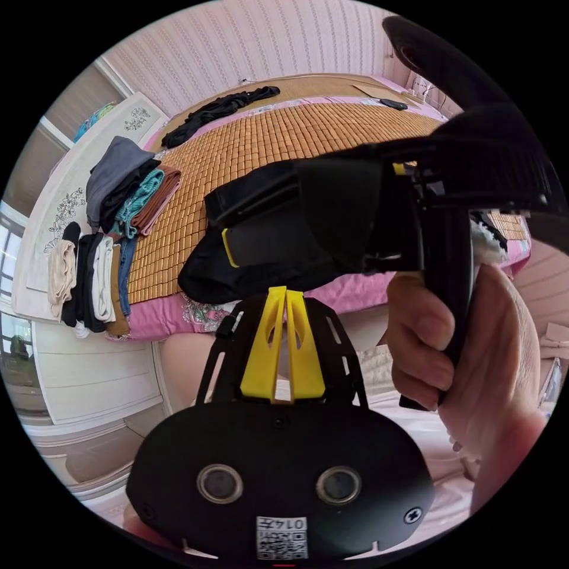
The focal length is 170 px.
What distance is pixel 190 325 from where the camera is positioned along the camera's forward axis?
0.432m

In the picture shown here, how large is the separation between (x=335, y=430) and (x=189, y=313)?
48.0cm

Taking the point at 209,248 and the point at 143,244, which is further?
the point at 143,244

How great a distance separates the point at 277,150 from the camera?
19.14 inches

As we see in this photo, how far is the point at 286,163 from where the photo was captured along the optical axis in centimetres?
43.0

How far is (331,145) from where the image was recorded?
459 millimetres

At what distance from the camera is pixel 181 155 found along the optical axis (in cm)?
61.2

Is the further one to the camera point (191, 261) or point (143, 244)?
point (143, 244)

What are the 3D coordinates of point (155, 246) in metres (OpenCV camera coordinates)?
(-0.489, -0.163, 0.495)

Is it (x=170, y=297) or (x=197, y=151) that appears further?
(x=197, y=151)

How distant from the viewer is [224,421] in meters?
0.044

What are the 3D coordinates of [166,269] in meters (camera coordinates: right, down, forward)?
(-0.395, -0.068, 0.464)

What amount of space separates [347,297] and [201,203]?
54.8 cm

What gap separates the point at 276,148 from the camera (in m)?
0.490

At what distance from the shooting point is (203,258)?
0.378m

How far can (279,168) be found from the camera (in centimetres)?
43.2

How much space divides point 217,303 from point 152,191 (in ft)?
1.664

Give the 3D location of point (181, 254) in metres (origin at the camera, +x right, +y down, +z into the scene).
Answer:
(-0.332, -0.111, 0.456)

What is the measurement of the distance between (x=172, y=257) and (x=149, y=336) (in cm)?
31.3

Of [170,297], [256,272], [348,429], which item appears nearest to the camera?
[348,429]

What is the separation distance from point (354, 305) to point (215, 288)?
337 mm

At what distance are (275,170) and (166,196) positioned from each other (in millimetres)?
465

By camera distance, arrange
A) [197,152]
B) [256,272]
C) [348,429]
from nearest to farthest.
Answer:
[348,429] < [256,272] < [197,152]
